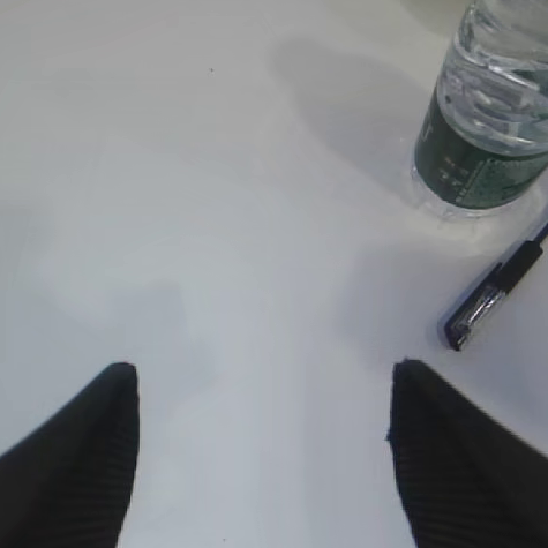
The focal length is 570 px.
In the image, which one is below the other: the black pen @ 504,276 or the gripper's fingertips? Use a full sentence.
The gripper's fingertips appear below the black pen @ 504,276 in the image.
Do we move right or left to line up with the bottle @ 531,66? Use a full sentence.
To grasp the bottle @ 531,66, the jaws have to slide right.
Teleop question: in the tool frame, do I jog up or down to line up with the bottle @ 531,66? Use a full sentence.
In the gripper's own frame, pointing straight at the bottle @ 531,66 requires the gripper to move up.
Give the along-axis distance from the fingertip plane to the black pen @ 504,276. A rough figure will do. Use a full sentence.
The black pen @ 504,276 lies ahead of the gripper tips, along the gripper axis, by 16 cm.
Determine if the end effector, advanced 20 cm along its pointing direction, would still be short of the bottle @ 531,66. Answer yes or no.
no
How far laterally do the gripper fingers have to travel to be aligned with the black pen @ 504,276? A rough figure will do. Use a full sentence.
The lateral move that lines the hand up with the black pen @ 504,276 is 12 cm right.
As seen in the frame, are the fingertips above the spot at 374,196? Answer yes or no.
No.
